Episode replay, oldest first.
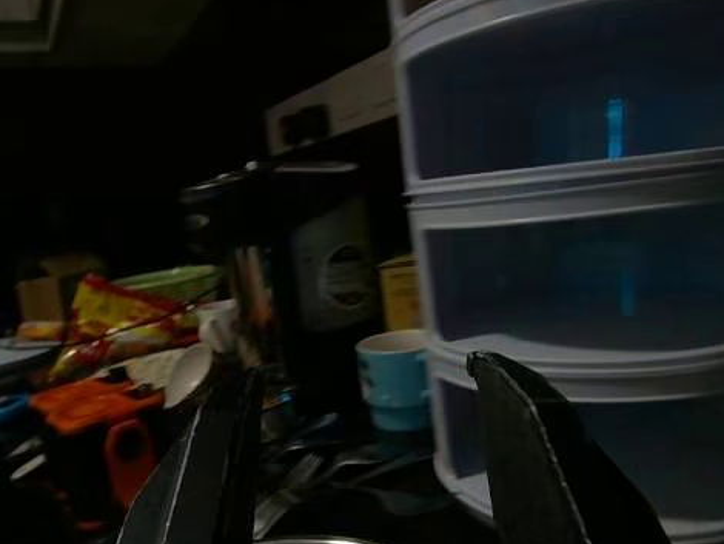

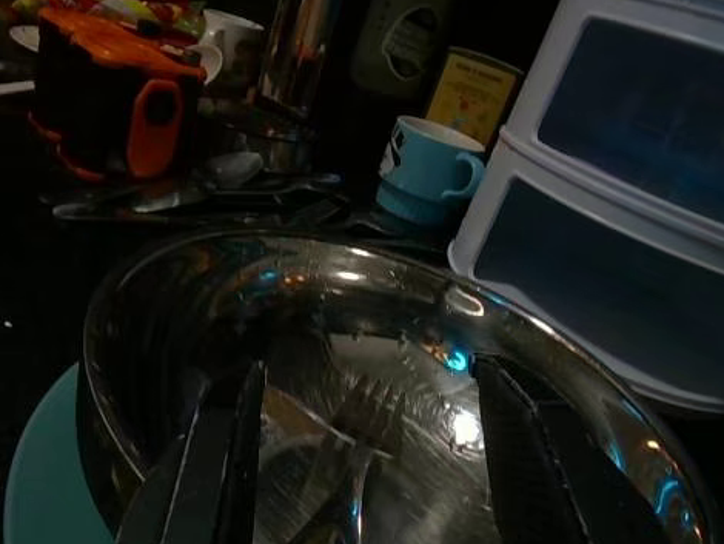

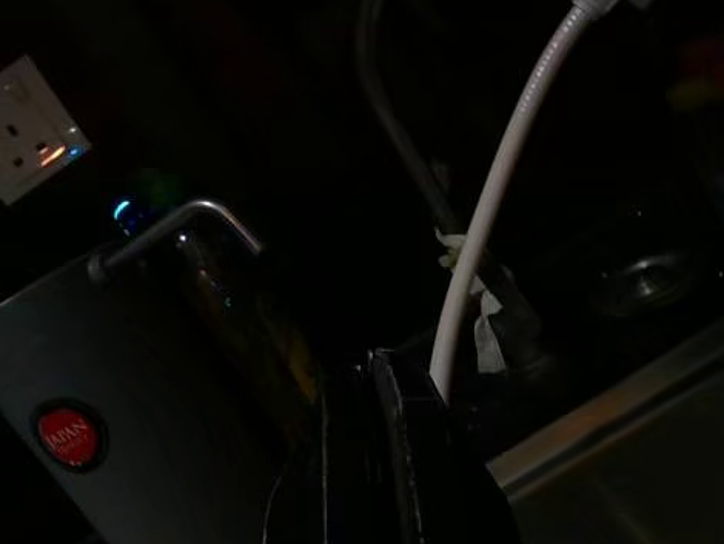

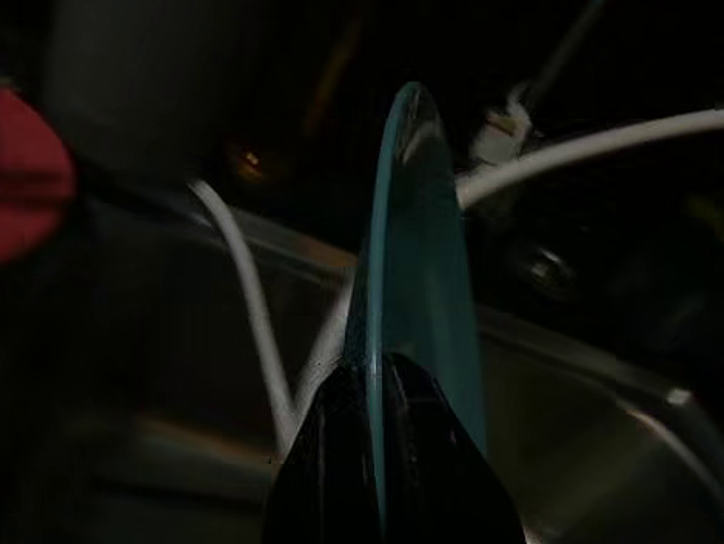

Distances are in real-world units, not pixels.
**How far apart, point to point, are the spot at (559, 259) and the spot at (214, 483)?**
34.4 cm

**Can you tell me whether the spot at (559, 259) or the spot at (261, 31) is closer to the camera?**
The spot at (261, 31)

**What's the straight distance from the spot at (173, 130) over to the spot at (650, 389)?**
42.9 cm

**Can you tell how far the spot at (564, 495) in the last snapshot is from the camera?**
53.8 cm

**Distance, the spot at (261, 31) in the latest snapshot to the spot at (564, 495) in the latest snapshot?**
43.9 cm

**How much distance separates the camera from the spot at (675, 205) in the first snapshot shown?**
32.8 cm

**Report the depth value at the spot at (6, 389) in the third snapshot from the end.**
22.2 cm

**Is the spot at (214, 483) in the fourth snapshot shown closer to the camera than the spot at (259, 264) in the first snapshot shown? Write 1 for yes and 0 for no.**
1

